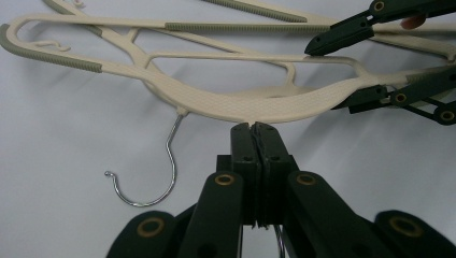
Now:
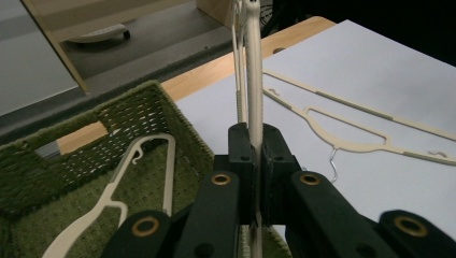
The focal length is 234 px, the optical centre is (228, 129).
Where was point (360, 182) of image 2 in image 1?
hidden
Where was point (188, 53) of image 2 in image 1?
out of view
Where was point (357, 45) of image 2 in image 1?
out of view
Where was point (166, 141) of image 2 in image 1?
out of view
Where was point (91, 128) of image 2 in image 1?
out of view
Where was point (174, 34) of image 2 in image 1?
out of view
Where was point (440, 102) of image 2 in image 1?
out of view
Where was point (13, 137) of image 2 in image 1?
out of view
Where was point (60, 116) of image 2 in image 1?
out of view
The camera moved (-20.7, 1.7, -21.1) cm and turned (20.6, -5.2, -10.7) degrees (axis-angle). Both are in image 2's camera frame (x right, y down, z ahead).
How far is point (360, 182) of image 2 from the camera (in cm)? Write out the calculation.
Same point in image 1: hidden, so can't triangulate
Depth ≈ 35.9 cm
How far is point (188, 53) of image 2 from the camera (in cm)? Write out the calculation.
Same point in image 1: out of view, so can't triangulate
Depth ≈ 165.5 cm
